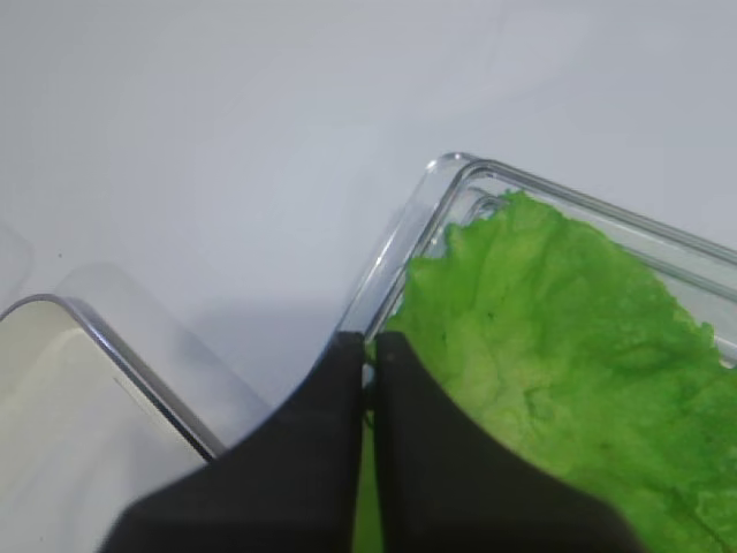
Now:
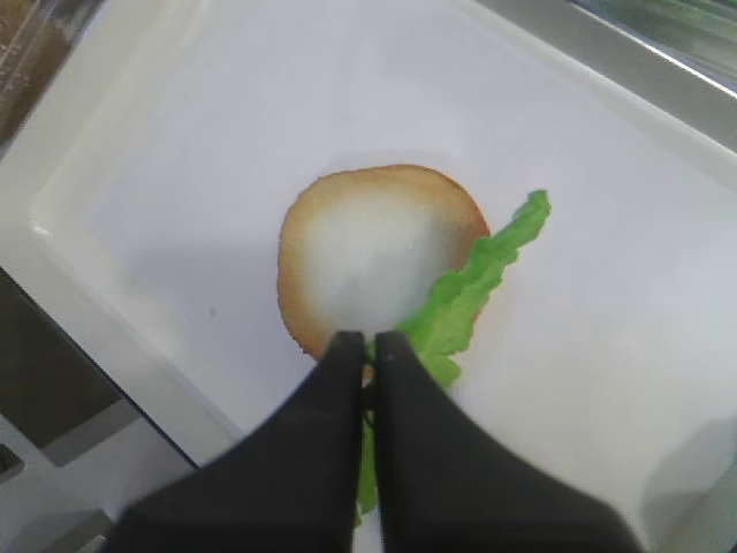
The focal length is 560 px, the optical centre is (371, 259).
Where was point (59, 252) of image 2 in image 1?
out of view
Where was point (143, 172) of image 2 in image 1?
out of view
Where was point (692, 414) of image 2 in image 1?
out of view
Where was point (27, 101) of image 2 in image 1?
out of view
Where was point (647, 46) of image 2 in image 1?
out of view
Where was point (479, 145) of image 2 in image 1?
out of view
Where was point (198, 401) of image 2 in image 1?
out of view
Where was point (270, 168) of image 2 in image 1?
out of view
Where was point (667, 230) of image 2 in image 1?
out of view
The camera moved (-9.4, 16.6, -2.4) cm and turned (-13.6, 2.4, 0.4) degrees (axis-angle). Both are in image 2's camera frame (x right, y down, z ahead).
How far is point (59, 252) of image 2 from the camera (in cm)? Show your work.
Same point in image 1: out of view, so can't triangulate
Estimated depth ≈ 31.1 cm
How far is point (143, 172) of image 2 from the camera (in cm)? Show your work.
Same point in image 1: out of view, so can't triangulate
Estimated depth ≈ 30.1 cm
